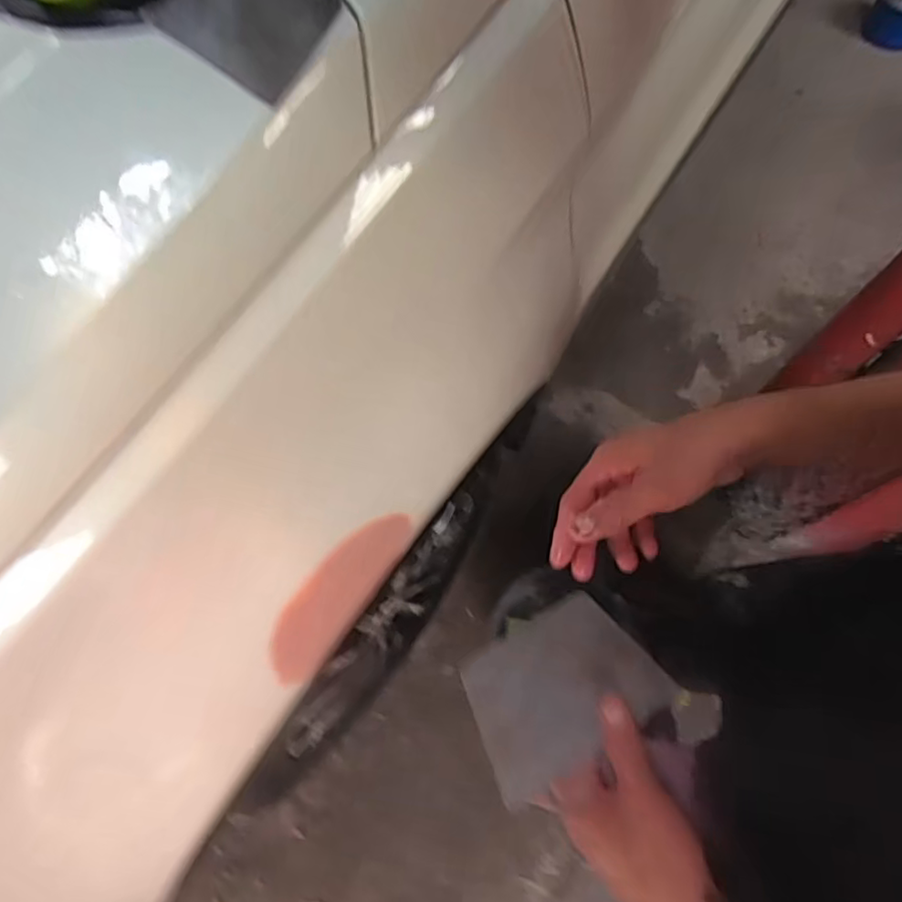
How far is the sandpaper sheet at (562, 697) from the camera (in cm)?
45.7
